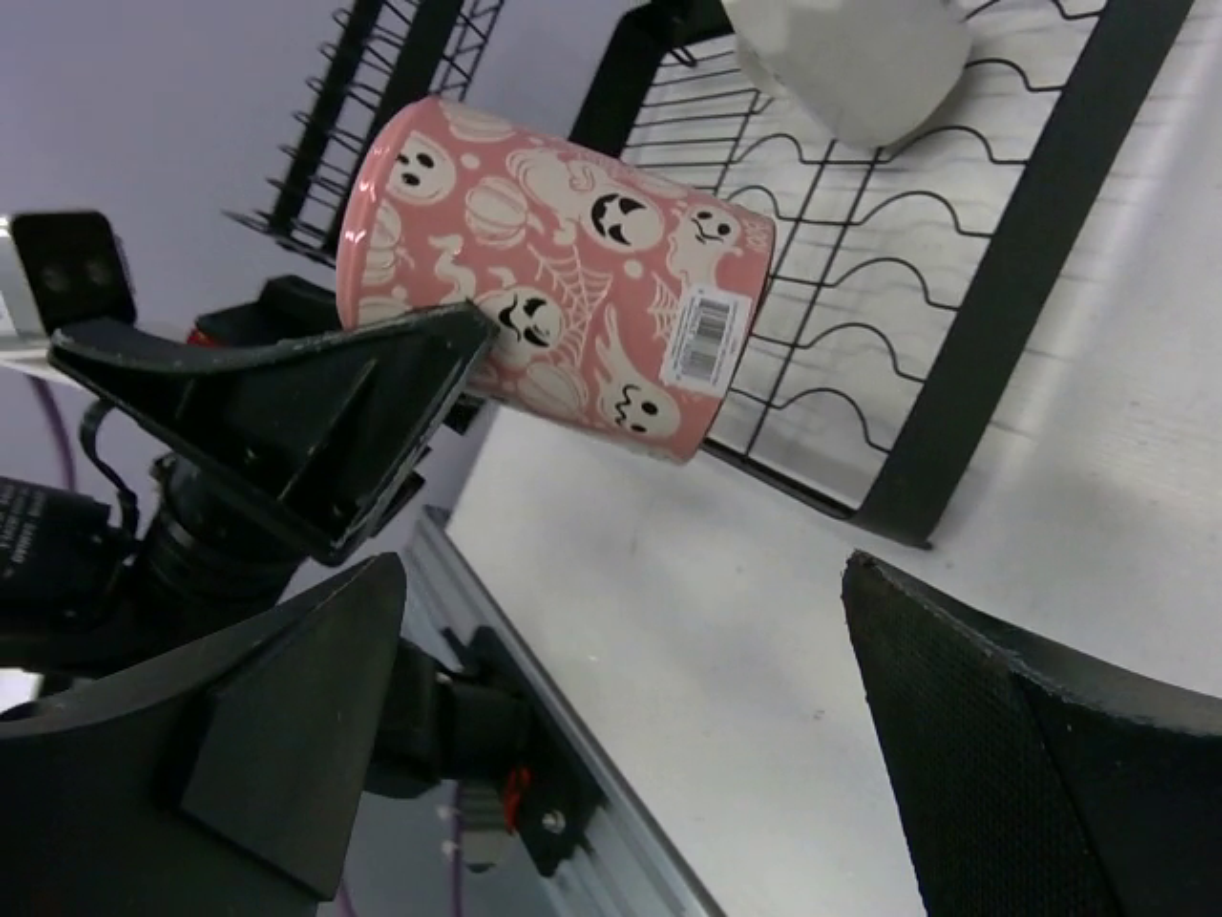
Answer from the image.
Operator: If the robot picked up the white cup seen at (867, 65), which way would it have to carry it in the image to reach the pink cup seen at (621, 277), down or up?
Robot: down
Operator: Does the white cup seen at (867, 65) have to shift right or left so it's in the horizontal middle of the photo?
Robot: left
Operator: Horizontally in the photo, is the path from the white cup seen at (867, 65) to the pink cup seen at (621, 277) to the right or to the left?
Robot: left
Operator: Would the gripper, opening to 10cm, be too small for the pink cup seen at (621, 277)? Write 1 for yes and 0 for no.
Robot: 0
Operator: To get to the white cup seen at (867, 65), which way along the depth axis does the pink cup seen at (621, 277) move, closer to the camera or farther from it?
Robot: farther
